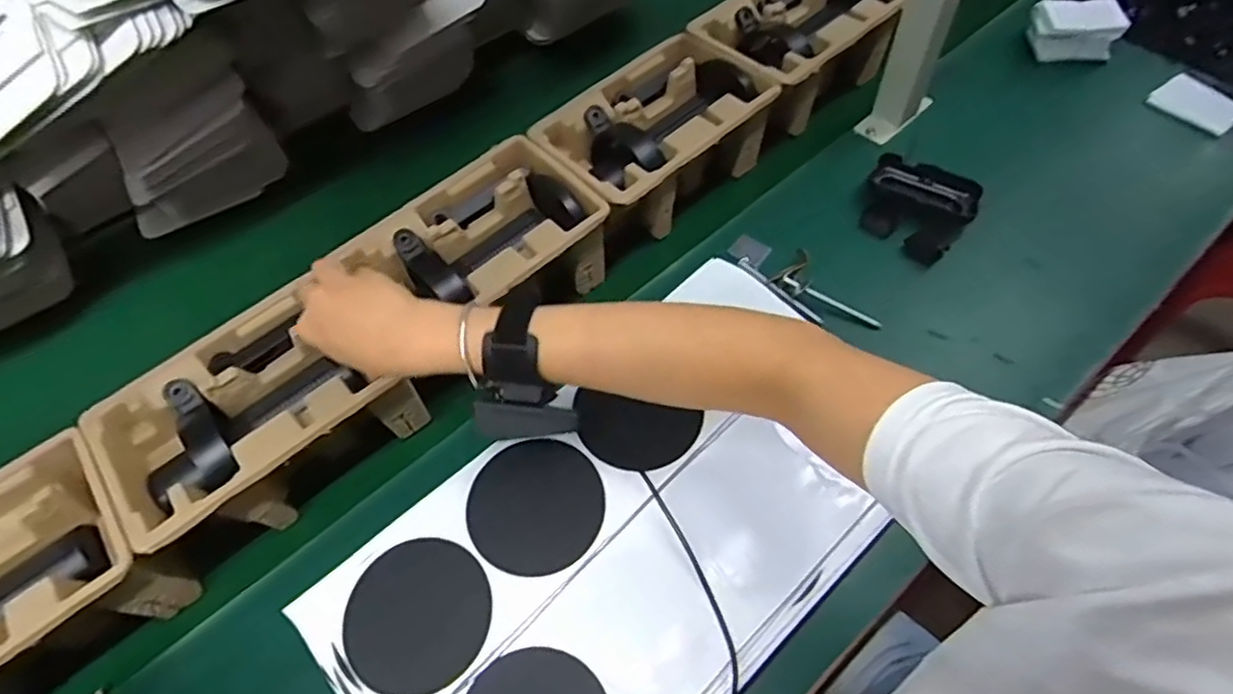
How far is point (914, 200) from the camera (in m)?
0.65
